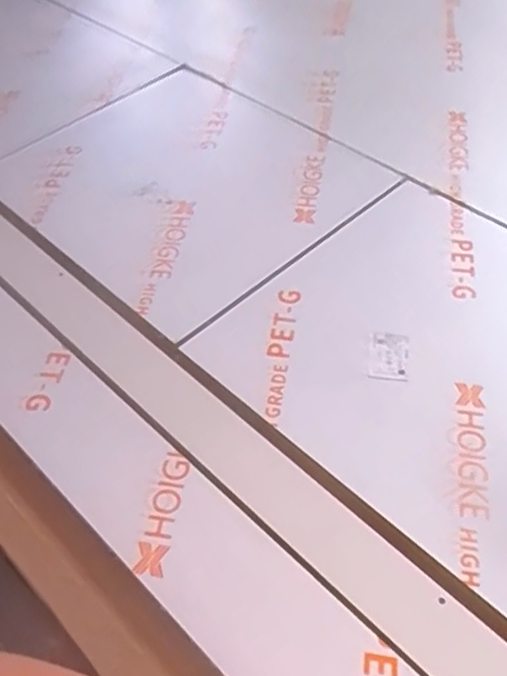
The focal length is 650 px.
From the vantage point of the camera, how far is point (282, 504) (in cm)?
56.6

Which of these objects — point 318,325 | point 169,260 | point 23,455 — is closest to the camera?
point 23,455

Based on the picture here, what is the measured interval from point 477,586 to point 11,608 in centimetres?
38.0

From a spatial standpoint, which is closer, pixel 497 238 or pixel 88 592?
pixel 88 592

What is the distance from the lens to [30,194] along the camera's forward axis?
2.731ft

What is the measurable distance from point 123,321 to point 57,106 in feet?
1.526

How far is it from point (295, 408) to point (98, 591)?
236 mm

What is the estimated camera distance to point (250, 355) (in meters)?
0.649

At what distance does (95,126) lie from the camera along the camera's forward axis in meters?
0.944

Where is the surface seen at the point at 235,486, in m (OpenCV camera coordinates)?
(-0.016, 0.135, 0.584)

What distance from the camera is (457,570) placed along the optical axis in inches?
19.98

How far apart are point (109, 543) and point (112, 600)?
4.3 centimetres

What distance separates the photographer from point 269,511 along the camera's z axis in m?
0.567

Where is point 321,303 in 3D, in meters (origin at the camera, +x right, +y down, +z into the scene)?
(0.072, -0.037, 0.696)

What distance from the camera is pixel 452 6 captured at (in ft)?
3.856

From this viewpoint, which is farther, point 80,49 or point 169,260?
point 80,49

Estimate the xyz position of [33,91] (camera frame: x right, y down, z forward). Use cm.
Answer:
(-34.8, -39.0, 102.4)

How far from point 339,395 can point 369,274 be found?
6.64 inches

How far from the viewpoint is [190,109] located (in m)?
0.968

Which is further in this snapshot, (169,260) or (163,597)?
(169,260)

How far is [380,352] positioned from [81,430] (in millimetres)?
300

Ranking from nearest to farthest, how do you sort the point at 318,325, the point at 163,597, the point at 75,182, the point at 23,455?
the point at 163,597 → the point at 23,455 → the point at 318,325 → the point at 75,182

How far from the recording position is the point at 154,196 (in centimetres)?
81.5
